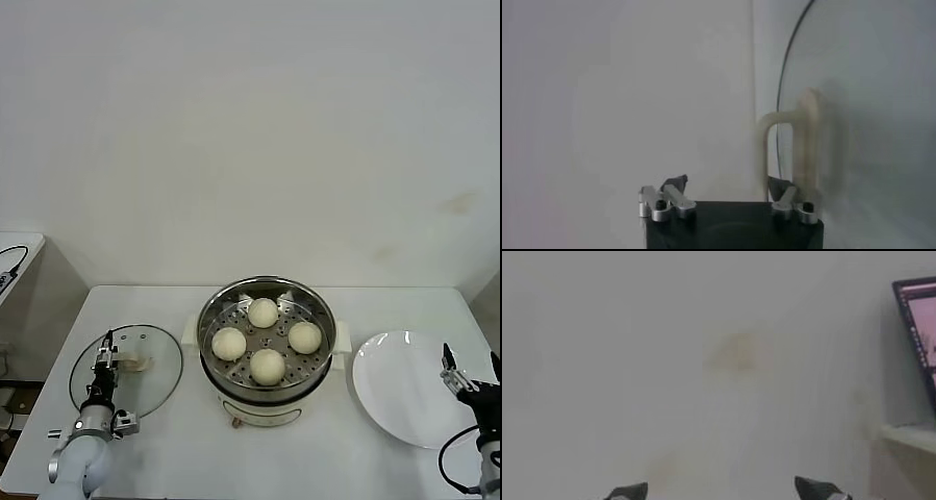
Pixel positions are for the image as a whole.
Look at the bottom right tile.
point x=755, y=275 camera depth (mm): 633
Distance (point x=601, y=277, point x=875, y=289) (mm): 477
viewer distance to point x=601, y=277 (mm): 579
point x=924, y=370 distance from point x=915, y=269 (mm): 205
viewer distance to point x=924, y=370 (mm): 618
depth order point x=915, y=269 vs point x=529, y=293 - farther: point x=915, y=269
line length point x=881, y=284 to point x=755, y=275 (mm): 237
measured depth of point x=875, y=289 (mm): 682
